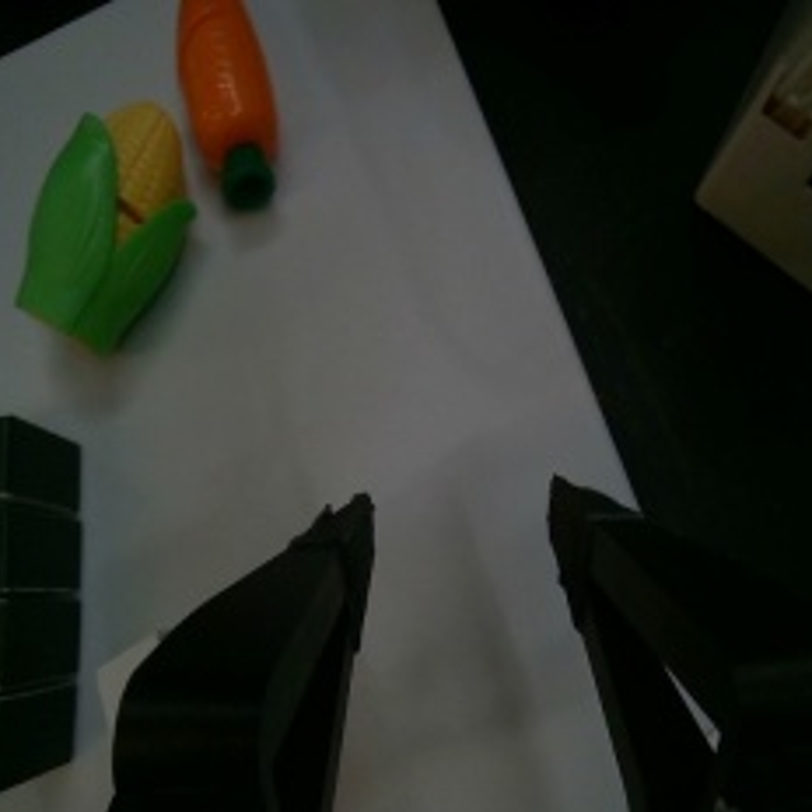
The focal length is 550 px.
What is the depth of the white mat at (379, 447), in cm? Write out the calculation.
Actual size ≈ 21.0 cm
Opposite edges: (82, 447), (610, 447)
Size in pixels = 610 − 82 = 528 px
Distance from the camera = focal length × actual size / size in pixels = 550 × 21.0 / 528 = 21.9 cm
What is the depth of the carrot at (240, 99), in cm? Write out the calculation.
Actual size ≈ 3.2 cm
Opposite edges: (191, 113), (272, 91)
Size in pixels = √((272 − 191)² + (113 − 91)²) = 84 px
Distance from the camera = focal length × actual size / size in pixels = 550 × 3.2 / 84 = 21.0 cm
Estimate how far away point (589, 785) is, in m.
0.189
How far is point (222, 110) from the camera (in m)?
0.213
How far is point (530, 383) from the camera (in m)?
0.218
